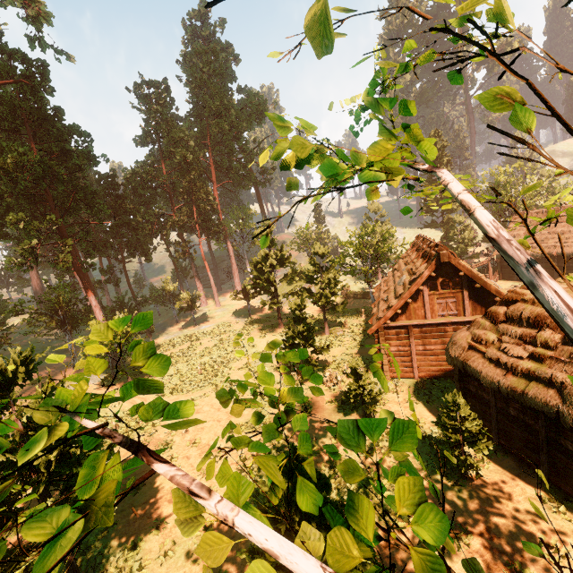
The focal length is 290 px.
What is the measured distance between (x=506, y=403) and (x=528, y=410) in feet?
3.05

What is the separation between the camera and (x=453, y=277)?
1652 centimetres

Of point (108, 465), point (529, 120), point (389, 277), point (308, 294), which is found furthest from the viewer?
point (308, 294)

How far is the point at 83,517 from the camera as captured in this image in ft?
5.37

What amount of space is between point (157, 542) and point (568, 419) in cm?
1485

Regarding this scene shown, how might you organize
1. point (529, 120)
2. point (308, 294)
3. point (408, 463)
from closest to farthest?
point (529, 120) < point (408, 463) < point (308, 294)

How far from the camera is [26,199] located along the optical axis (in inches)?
1024

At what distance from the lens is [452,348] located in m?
13.1

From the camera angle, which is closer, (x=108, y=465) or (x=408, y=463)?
(x=108, y=465)

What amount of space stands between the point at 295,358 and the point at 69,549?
2269 millimetres

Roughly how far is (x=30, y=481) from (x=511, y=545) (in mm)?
14470

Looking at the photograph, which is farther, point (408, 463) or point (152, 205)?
point (152, 205)

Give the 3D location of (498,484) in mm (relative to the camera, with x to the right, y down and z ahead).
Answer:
(7956, 7452, 10766)

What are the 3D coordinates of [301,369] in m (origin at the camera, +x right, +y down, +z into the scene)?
(0.25, 1.41, 4.89)

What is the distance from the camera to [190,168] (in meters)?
45.1

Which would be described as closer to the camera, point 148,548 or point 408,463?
point 408,463

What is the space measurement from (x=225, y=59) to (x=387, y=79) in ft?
224

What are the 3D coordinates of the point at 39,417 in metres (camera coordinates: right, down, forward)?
(-1.81, 0.96, 2.11)

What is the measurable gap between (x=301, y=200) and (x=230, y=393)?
11.3ft

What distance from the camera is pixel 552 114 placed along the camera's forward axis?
145cm

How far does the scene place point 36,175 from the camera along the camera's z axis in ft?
75.0

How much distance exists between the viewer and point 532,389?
9.69 meters

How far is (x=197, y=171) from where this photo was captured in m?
45.4
